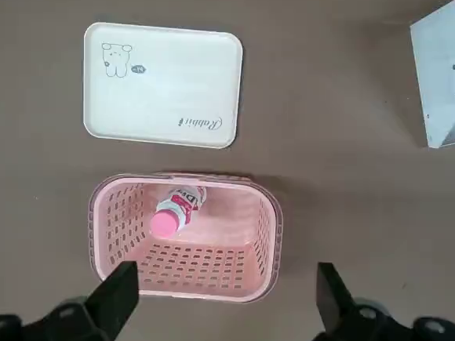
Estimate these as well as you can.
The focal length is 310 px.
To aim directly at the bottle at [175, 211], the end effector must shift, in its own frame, down.
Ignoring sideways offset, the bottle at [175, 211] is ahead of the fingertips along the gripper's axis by 11.4 inches.
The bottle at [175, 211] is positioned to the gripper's left.
